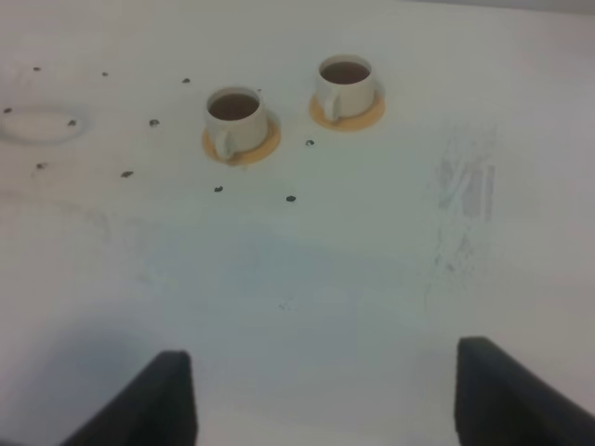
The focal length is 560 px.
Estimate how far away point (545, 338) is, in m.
0.38
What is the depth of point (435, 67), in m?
0.59
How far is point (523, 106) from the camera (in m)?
0.54
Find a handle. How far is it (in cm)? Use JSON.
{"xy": [331, 104], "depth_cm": 52.0}
